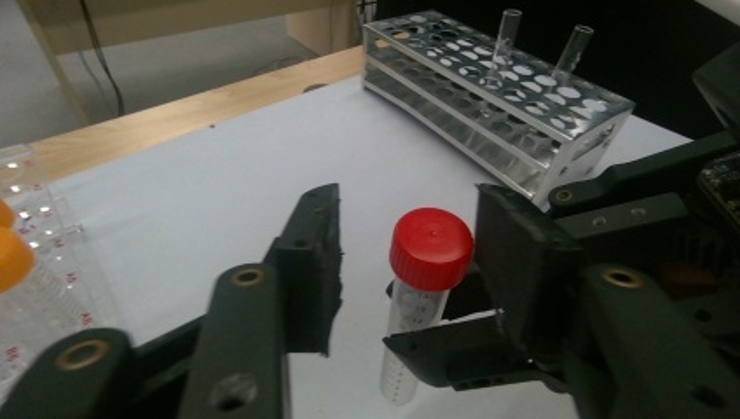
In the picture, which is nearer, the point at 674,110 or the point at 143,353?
the point at 143,353

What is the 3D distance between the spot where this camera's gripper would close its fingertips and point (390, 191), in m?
0.212

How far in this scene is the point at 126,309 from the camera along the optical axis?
0.752 ft

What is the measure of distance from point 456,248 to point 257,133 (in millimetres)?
320

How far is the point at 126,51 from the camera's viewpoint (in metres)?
1.928

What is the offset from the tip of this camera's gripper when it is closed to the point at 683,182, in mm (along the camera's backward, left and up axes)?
(-6, -89, 10)

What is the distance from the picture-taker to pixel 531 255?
0.070 m

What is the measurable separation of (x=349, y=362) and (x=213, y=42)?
227.1cm

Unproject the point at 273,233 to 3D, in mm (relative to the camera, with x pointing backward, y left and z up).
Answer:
(-282, 72, -17)

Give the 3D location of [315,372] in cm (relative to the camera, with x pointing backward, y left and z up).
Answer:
(-21.2, 3.1, -9.2)

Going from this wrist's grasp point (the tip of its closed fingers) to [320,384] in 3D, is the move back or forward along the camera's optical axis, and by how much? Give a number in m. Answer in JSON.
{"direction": "forward", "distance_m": 0.097}

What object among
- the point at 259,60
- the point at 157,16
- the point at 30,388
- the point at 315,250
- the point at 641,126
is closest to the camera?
the point at 30,388

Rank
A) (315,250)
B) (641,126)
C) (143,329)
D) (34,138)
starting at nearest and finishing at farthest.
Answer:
(315,250) < (143,329) < (641,126) < (34,138)

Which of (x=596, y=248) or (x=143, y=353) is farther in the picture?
(x=596, y=248)

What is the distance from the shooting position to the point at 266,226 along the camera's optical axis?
0.286 m

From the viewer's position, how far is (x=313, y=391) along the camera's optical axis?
0.674 ft

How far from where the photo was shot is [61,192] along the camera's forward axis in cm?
29.3

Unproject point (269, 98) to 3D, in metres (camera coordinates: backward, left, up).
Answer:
(-0.452, 0.119, 0.133)

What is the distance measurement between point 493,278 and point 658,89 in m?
0.810

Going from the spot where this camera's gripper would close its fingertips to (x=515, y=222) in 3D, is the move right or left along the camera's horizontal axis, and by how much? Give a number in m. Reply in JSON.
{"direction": "right", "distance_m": 0.020}

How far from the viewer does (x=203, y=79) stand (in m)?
1.776

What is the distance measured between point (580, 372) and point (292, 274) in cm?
5.5

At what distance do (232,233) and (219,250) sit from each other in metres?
0.018

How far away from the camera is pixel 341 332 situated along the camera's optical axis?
0.231 metres

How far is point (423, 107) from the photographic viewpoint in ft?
1.263

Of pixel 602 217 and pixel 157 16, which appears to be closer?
pixel 602 217

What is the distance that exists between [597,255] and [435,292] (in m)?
0.053
